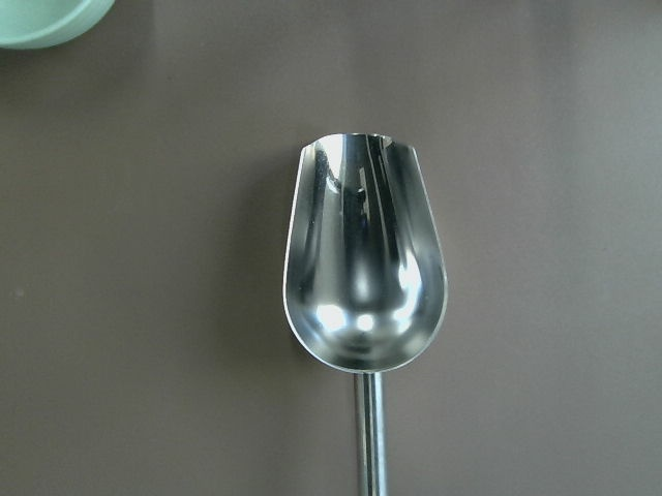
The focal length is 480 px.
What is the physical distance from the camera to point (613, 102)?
0.939ft

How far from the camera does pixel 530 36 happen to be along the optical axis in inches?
11.03

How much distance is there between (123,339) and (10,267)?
0.079m

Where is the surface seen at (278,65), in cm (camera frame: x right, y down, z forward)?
(-3.1, -10.5, 27.7)

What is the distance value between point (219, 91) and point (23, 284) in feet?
0.546

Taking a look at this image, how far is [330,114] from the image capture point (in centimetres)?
28.2

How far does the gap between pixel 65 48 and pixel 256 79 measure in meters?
0.109

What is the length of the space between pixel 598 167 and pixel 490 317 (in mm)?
112

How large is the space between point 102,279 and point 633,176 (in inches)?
12.96

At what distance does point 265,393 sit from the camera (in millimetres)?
301

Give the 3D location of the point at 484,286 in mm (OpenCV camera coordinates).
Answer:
(95, 25, 297)

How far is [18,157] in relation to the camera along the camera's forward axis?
279 mm

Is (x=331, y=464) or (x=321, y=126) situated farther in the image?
(x=331, y=464)

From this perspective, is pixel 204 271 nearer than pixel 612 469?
Yes

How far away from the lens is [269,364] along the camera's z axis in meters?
0.299

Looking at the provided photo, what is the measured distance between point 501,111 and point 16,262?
304 millimetres

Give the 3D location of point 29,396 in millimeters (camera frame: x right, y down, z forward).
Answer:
(-189, 94, 297)

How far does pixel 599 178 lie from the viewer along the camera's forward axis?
0.291 metres

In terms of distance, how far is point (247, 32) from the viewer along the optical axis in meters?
0.274

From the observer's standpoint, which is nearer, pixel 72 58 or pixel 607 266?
pixel 72 58

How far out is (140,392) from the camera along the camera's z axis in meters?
0.299
